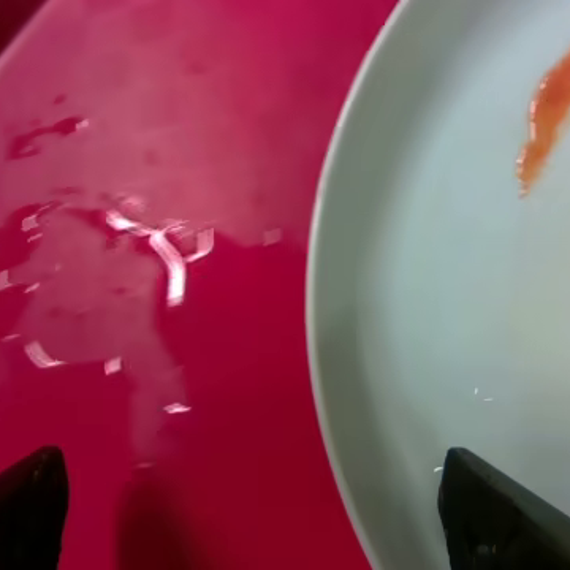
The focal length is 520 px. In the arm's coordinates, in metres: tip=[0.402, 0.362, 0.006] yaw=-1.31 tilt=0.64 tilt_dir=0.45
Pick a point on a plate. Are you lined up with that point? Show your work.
Plate: pixel (537, 323)
Spot straight below the gripper: (261, 461)
Gap right in the picture ≈ 0.058 m
Gap up in the picture ≈ 0.029 m
Picture right, in the arm's axes = (cos(yaw), sin(yaw)) = (cos(-1.31), sin(-1.31)) = (0.258, -0.966)
Picture up, in the arm's axes = (-sin(yaw), cos(yaw)) = (0.966, 0.258)
Move = gap right * picture right + gap up * picture up = 0.058 * (0.258, -0.966) + 0.029 * (0.966, 0.258) = (0.043, -0.049) m
New position = tip + move = (0.402, 0.362) + (0.043, -0.049) = (0.445, 0.313) m
Distance to move = sqrt(0.043^2 + (-0.049)^2) = 0.065 m
Lined up (within 0.02 m)? 0.065 >= 0.02, so no
